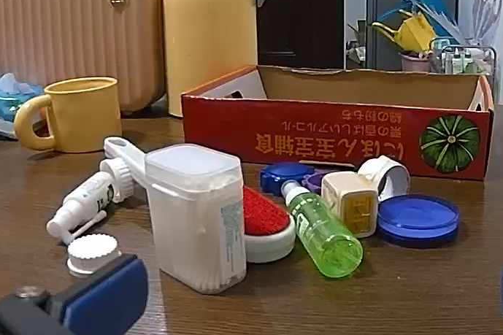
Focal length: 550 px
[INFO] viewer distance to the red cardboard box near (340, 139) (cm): 55.8
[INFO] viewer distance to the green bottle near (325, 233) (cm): 36.0
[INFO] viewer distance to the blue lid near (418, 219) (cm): 42.0
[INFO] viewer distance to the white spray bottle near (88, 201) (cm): 42.8
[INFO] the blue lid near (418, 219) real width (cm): 6.5
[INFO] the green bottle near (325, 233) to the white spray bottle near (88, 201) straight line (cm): 21.2
